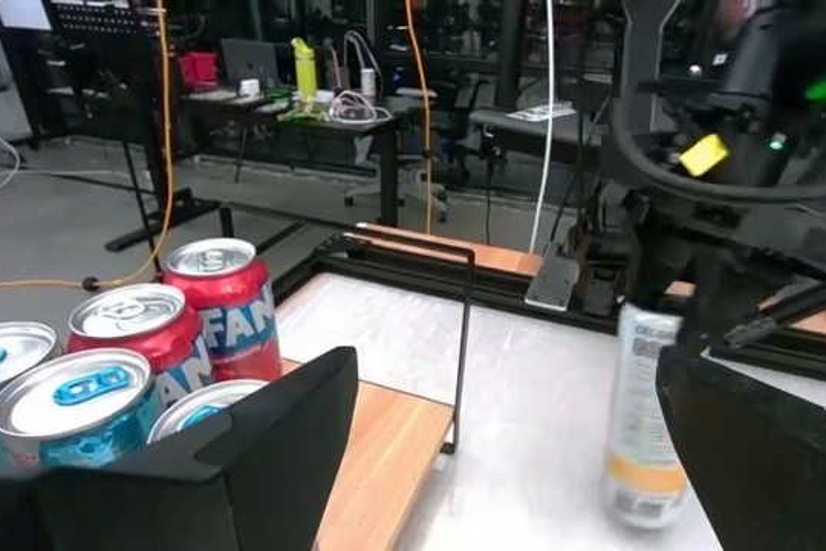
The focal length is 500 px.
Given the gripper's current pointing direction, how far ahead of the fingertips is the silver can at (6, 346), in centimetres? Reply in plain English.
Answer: Looking down the gripper's axis, the fingertips are behind the silver can at (6, 346) by 8.8 cm.
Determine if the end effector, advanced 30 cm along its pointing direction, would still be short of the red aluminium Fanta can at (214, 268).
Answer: no
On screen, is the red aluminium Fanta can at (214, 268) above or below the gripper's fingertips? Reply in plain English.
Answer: In the photo, the red aluminium Fanta can at (214, 268) is above the gripper's fingertips.
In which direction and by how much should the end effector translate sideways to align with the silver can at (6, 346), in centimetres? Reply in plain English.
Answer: Measured left/right from the fingertips, the silver can at (6, 346) sits 20.2 cm left.
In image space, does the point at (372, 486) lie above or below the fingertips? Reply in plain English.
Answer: The point at (372, 486) appears below the fingertips in the image.
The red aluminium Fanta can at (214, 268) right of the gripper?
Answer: no
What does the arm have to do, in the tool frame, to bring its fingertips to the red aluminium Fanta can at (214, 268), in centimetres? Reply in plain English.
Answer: Measured from the fingertips in the gripper's own frame, the red aluminium Fanta can at (214, 268) lies 16.0 cm left, 4.1 cm down and 18.9 cm forward.
